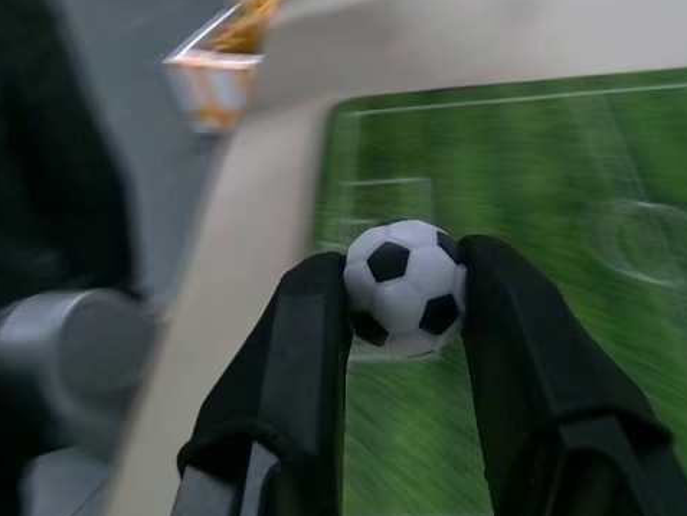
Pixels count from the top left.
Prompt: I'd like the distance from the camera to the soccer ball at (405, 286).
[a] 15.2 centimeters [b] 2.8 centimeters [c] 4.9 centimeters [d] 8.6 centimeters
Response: [d]

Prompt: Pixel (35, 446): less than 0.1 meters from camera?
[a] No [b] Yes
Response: [a]

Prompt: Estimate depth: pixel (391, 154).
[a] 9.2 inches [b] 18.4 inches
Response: [a]

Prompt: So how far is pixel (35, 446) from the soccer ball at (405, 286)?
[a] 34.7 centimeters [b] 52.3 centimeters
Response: [a]

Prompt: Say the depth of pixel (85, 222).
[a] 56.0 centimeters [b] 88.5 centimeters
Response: [b]

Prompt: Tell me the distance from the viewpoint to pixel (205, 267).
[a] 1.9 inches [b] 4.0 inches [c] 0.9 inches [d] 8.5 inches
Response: [d]

